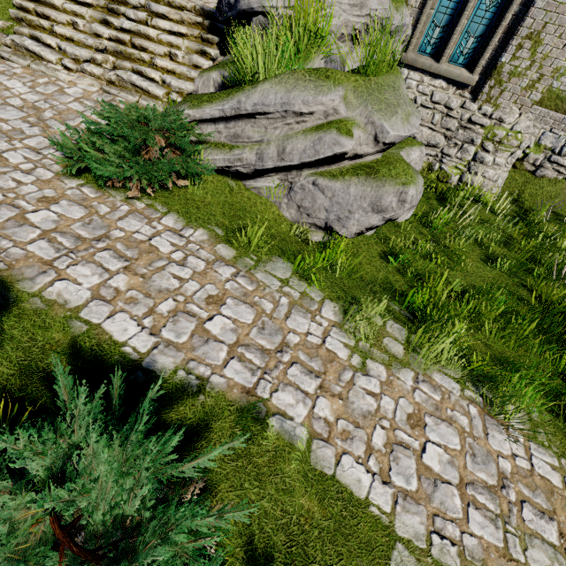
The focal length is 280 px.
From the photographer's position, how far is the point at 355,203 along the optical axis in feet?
16.4

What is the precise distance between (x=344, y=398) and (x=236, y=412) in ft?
4.03

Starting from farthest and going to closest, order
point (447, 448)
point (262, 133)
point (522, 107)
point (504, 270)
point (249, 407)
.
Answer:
point (522, 107) > point (504, 270) > point (262, 133) > point (447, 448) > point (249, 407)

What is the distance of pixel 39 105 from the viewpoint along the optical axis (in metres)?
5.35

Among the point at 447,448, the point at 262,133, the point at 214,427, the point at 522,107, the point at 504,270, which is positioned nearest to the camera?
the point at 214,427

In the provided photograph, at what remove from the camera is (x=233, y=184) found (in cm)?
543

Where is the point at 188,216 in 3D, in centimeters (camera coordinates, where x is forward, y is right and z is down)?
(456, -152, -108)

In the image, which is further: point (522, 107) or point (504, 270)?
point (522, 107)

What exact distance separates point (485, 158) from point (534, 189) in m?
2.24

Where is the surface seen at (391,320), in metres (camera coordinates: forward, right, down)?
(4.04, 1.55, 0.54)

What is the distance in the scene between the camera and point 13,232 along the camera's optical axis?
11.2 feet

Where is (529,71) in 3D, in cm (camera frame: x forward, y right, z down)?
(781, 680, -585)

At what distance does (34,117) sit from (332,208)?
5664mm

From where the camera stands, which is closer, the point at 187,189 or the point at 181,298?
the point at 181,298

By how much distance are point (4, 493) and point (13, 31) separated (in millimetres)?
9458

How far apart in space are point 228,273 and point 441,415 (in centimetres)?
324

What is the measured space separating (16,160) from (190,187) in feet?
8.25

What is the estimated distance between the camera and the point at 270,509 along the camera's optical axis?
234 centimetres

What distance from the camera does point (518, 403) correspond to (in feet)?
12.0

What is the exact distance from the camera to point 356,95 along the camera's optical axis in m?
4.60

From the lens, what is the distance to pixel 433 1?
8.00 meters

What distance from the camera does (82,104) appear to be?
5629 millimetres

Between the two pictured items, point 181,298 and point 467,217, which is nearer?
point 181,298
